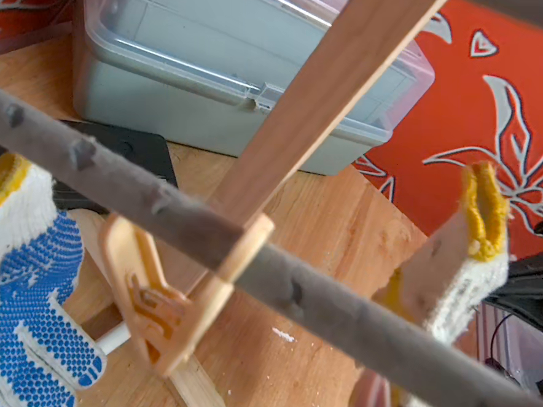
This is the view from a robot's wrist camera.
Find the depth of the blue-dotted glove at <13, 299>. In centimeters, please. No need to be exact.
21 cm
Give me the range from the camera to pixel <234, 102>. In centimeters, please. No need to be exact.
44 cm
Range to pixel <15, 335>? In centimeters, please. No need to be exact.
22 cm
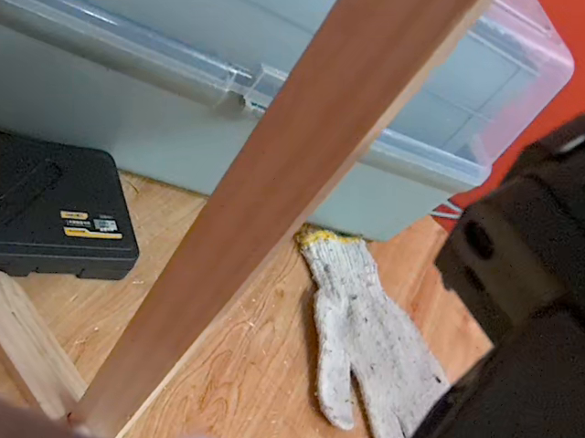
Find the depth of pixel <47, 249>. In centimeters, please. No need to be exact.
35 cm
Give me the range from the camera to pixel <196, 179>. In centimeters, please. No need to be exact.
47 cm
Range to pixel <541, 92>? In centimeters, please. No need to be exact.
50 cm
